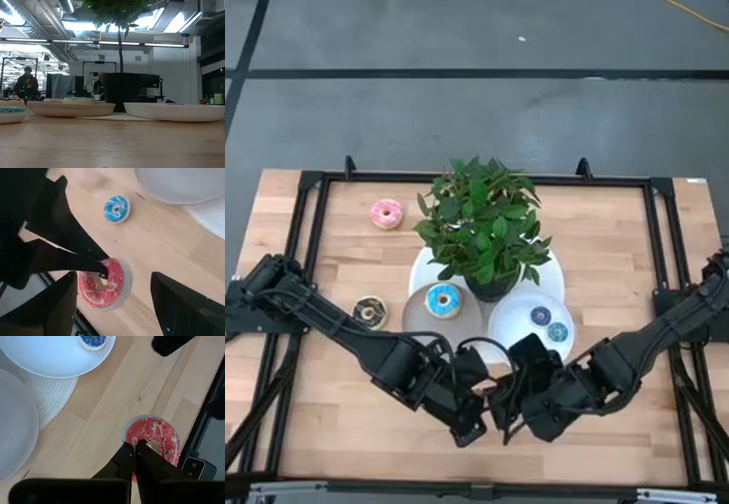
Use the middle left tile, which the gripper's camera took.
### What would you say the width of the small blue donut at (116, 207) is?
4.7 cm

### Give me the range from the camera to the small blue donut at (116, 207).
35.4 cm

